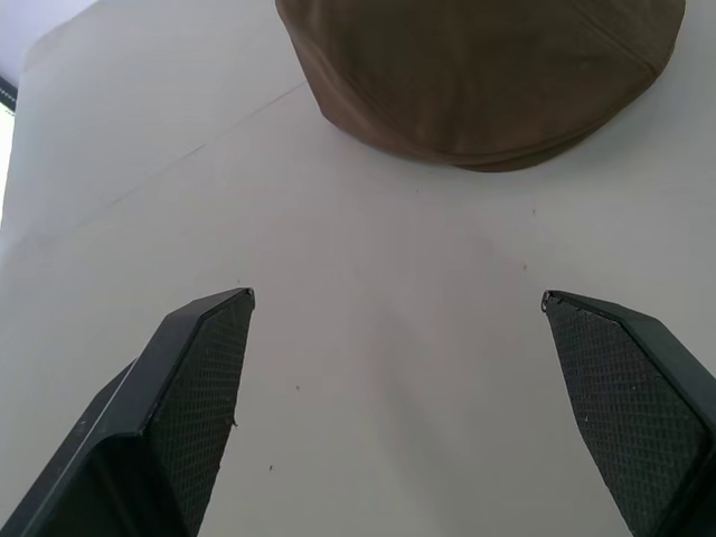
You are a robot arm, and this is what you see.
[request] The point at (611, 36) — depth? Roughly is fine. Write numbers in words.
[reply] Eight inches.
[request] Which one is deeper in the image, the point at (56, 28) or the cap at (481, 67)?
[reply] The point at (56, 28).
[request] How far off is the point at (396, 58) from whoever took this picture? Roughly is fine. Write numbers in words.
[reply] Nine inches.
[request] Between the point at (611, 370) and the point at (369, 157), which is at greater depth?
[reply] The point at (369, 157).
